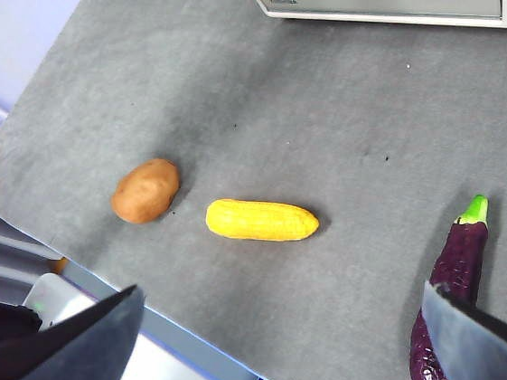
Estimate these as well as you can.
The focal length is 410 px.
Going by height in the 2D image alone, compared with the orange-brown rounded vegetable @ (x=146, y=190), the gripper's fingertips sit lower.
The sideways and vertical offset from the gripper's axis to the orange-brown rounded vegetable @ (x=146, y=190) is 6.8 inches left and 3.1 inches down.
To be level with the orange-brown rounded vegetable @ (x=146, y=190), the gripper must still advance 14.2 inches.
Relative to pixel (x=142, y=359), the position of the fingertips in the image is higher.
